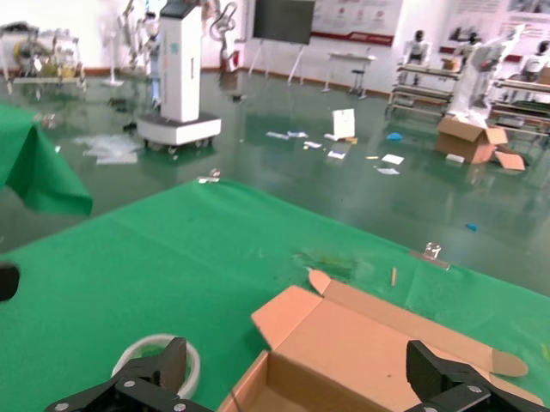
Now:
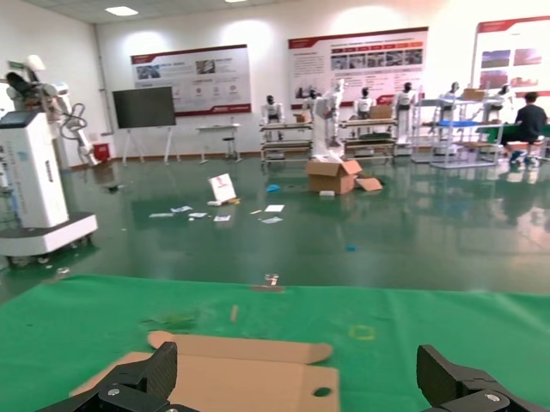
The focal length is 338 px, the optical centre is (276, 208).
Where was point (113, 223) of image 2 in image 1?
[230, 132]
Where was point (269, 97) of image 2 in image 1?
[419, 32]
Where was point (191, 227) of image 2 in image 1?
[301, 155]
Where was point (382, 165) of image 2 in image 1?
[529, 142]
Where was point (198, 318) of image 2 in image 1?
[355, 269]
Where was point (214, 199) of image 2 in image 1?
[332, 133]
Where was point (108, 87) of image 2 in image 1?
out of view
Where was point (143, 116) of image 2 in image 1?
[278, 29]
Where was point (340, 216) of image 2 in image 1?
[461, 187]
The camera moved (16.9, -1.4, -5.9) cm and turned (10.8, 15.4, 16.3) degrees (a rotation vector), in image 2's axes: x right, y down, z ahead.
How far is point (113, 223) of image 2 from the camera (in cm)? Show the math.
Match in image 1: (230, 132)
Lens distortion: small
Without the rotation = (230, 132) rotated by (-10.8, -15.4, -16.3) degrees = (122, 223)
Shift in x = 122 − 113 = 9 px, too small to triangulate
Estimated depth ≈ 371.9 cm
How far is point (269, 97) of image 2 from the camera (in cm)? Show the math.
Match in image 1: (419, 32)
Lens distortion: small
Without the rotation = (419, 32) rotated by (-10.8, -15.4, -16.3) degrees = (276, 97)
Shift in x = 276 − 269 = 7 px, too small to triangulate
Estimated depth ≈ 704.3 cm
